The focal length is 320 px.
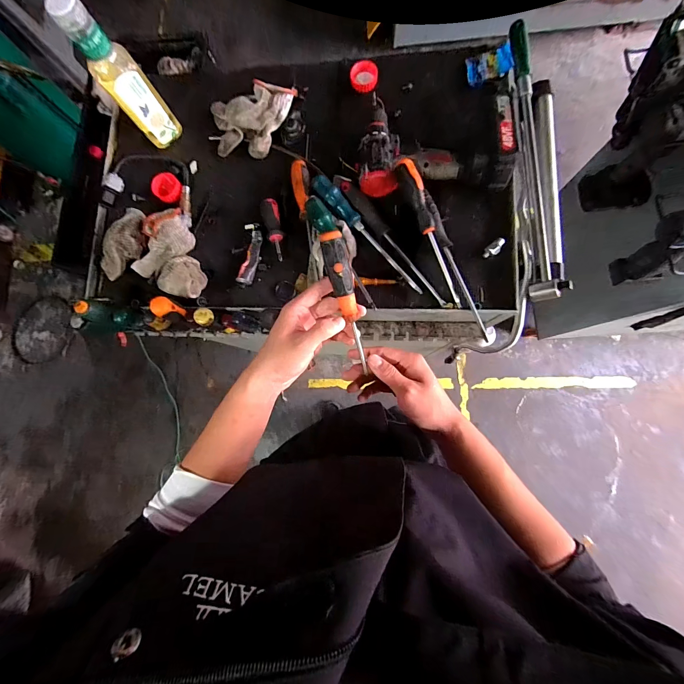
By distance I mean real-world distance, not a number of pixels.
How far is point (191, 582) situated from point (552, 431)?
62.26 inches

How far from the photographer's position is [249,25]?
1.874 metres

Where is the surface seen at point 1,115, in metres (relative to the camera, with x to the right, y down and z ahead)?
(-1.380, -0.917, 1.283)

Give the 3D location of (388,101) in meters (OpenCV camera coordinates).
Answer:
(0.080, -0.412, 0.543)

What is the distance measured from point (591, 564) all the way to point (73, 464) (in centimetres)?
201.3

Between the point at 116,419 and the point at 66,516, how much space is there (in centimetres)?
48.4

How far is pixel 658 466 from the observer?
132.5 cm

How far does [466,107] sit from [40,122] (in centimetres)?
183.4

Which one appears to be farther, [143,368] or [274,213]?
[143,368]

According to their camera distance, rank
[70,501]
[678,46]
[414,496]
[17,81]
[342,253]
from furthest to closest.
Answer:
[70,501], [17,81], [678,46], [342,253], [414,496]

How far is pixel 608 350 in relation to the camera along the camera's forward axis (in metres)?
1.414

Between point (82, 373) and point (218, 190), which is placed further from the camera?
point (82, 373)

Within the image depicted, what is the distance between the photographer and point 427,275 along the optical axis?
1.627 ft

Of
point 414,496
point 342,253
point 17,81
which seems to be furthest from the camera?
point 17,81

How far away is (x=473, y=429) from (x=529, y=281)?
10.83 inches

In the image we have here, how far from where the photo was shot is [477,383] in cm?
141.7

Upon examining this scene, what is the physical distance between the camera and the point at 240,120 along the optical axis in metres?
0.554

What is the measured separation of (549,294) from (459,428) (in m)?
0.271

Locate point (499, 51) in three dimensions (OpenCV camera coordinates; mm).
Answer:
(260, -480, 523)

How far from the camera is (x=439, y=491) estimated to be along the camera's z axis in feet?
0.959

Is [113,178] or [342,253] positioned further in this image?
[113,178]

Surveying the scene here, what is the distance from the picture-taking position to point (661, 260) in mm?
545

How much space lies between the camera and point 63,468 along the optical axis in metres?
1.531
